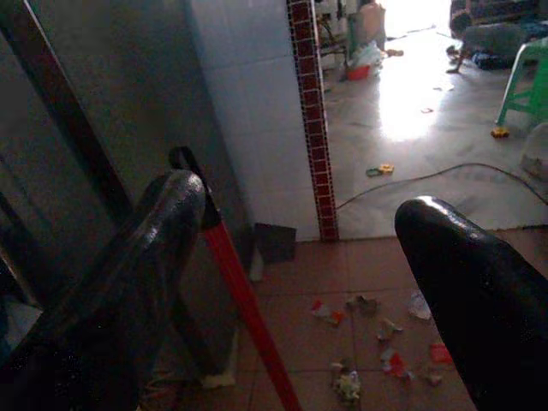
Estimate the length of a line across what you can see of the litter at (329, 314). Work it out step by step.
Physical size ≈ 10.6 cm
Edge pixels: (312, 305), (340, 320)
Apparent size = √((340 − 312)² + (320 − 305)²) = 32 px
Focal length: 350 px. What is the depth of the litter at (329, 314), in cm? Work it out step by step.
Depth = focal length × physical size / apparent size = 350 × 10.6 / 32 = 115.9 cm
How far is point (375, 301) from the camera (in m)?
1.113
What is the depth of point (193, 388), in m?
0.986
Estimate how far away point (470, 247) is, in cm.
7.4
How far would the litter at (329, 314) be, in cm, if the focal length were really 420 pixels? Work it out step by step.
Depth = focal length × physical size / apparent size = 420 × 10.6 / 32 = 139.1 cm
